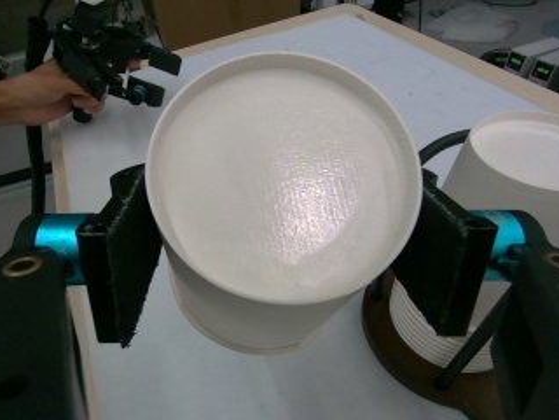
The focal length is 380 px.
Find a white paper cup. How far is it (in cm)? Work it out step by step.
Pixel: (283, 179)
Edge pixels: (180, 91), (359, 290)
Apparent span = √((359 - 180)² + (290 - 91)²) = 268 px
Actual span ≈ 6.3 cm
Distance from the camera = focal length · actual span / apparent span = 380 · 6.3 / 268 = 8.9 cm
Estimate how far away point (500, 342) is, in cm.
7.5
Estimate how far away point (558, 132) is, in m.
0.158
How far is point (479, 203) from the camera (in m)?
0.157
